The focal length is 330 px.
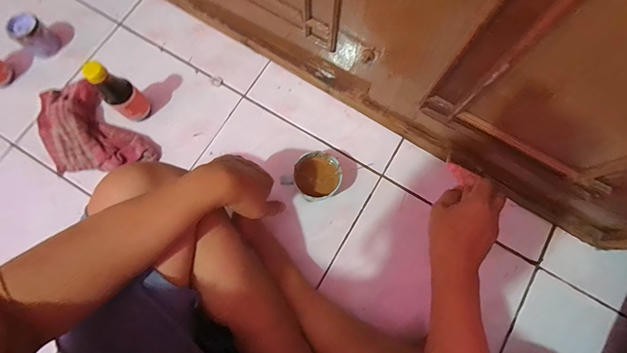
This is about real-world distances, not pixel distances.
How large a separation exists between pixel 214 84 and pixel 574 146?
1.922 feet

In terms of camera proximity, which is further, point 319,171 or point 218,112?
point 218,112

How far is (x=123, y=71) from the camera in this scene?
2.161 feet

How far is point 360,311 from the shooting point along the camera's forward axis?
55.3 centimetres

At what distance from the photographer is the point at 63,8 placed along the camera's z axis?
2.871 feet

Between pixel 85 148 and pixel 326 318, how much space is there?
51.1 cm

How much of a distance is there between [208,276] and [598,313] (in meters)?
0.63

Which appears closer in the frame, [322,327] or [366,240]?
[322,327]

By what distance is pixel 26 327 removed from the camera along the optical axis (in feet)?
0.96

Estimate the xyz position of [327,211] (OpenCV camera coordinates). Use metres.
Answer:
(0.025, 0.063, 0.584)

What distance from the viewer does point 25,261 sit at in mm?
312

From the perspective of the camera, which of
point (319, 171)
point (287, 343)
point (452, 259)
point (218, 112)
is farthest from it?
point (218, 112)

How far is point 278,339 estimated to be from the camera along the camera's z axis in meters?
0.45

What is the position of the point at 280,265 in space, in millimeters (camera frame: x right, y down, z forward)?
(-47, 128, 477)

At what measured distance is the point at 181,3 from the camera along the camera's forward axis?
0.68 m

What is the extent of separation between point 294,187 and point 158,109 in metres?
0.31

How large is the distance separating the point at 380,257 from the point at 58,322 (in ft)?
1.45

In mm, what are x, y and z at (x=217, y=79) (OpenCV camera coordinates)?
(-187, -189, 644)

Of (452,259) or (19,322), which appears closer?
(19,322)

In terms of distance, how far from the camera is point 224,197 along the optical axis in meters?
0.38

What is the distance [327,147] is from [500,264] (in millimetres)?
362

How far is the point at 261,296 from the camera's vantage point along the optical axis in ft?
1.48

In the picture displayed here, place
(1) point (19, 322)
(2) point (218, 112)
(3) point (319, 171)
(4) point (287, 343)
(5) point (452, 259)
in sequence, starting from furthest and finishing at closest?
1. (2) point (218, 112)
2. (3) point (319, 171)
3. (4) point (287, 343)
4. (5) point (452, 259)
5. (1) point (19, 322)
